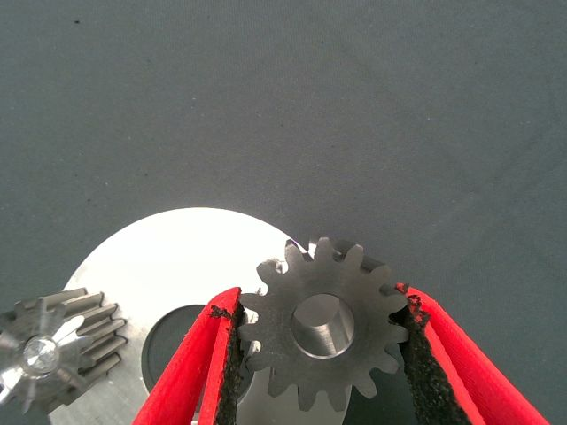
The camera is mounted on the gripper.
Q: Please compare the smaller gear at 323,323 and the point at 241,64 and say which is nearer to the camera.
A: The smaller gear at 323,323.
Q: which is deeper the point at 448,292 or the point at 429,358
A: The point at 448,292.
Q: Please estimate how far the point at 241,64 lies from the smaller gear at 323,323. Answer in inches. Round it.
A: 5 inches.
